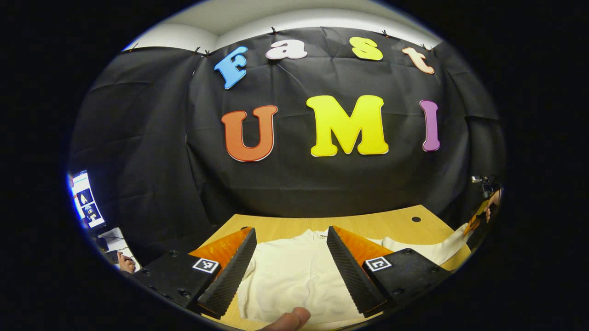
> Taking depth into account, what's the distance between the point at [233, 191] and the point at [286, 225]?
34.0 cm.
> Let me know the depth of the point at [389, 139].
53.8 cm.
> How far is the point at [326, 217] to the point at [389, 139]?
50.5 cm.
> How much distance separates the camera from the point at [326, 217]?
66.7 cm.
